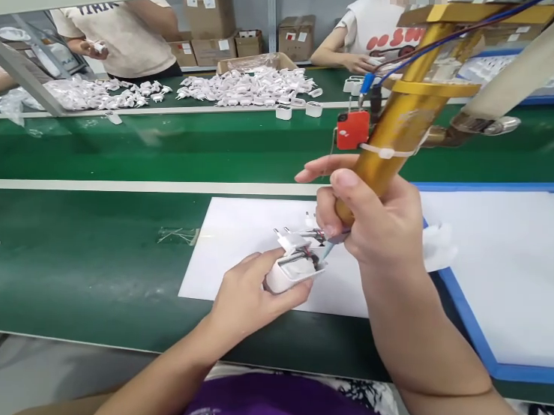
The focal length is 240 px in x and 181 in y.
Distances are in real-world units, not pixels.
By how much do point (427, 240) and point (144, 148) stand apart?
0.733 meters

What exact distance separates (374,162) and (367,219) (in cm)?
4.7

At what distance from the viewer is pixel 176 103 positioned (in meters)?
0.787

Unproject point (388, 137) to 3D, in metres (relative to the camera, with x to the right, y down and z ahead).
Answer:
(0.060, -0.051, 0.138)

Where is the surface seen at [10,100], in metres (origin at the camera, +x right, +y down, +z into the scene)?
(-0.948, -0.505, 0.707)

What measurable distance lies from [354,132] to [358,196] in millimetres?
49

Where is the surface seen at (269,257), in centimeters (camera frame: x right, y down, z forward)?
(-0.9, 6.9, 26.4)

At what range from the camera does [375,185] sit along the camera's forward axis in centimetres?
16.7

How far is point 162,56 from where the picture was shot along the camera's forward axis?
0.882 meters

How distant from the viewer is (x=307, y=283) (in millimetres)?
264

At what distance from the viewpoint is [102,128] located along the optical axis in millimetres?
713

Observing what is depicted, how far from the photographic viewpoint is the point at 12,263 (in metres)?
0.417

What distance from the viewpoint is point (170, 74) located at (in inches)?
39.72

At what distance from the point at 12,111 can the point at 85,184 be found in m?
0.670

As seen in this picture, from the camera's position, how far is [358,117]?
0.135m

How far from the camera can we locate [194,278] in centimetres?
39.4

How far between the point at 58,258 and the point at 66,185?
0.769 feet
